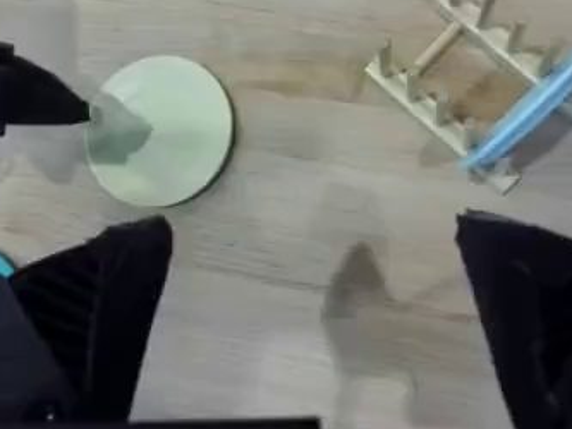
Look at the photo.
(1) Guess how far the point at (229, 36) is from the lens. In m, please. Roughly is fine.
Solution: 0.47
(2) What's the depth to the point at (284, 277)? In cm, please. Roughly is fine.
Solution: 44
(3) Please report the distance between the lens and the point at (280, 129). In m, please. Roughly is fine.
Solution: 0.45
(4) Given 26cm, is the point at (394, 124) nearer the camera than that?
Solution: no
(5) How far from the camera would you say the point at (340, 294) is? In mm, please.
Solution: 430
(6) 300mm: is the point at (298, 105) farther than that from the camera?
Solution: yes
